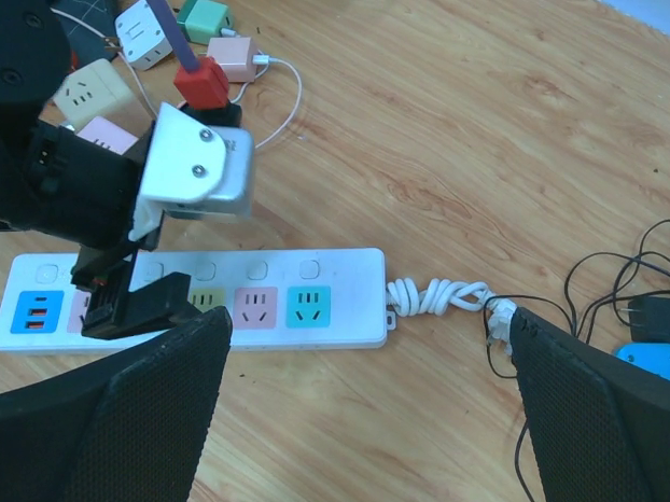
How far should you strafe to line up with the power strip near <302, 296>?
[a] right 63 millimeters [b] left 63 millimeters
Answer:
b
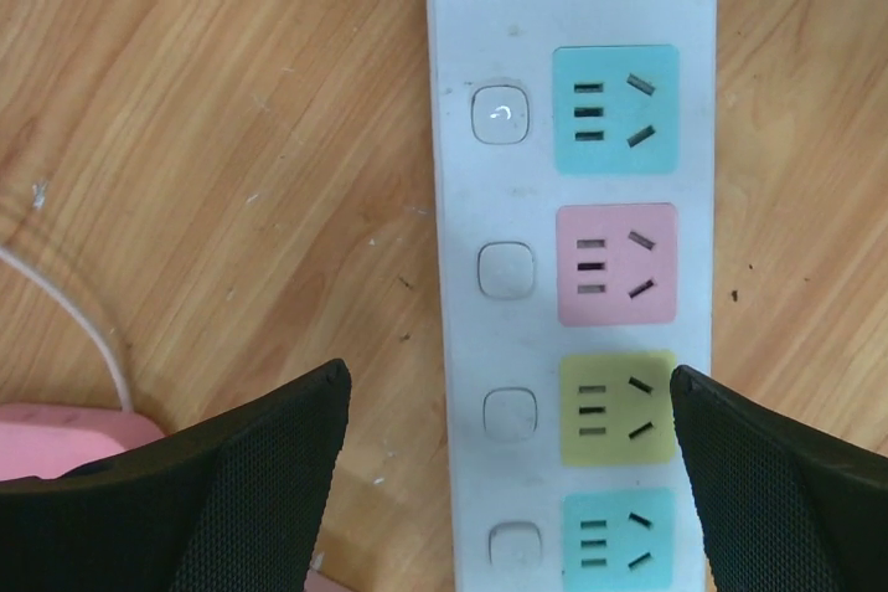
How far should you strafe to line up with the power strip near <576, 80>? Report lengths in millimetres.
Answer:
Right 17 millimeters
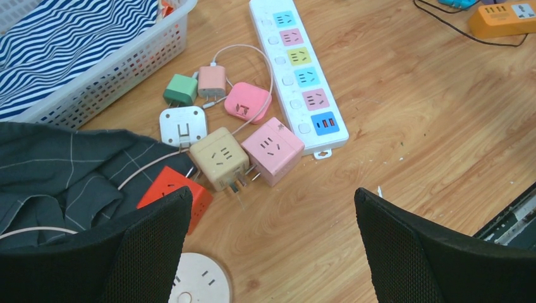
How far should you strafe to line up with the cube plug near <218, 154>?
[a] right 70 millimeters [b] left 70 millimeters
Answer:
b
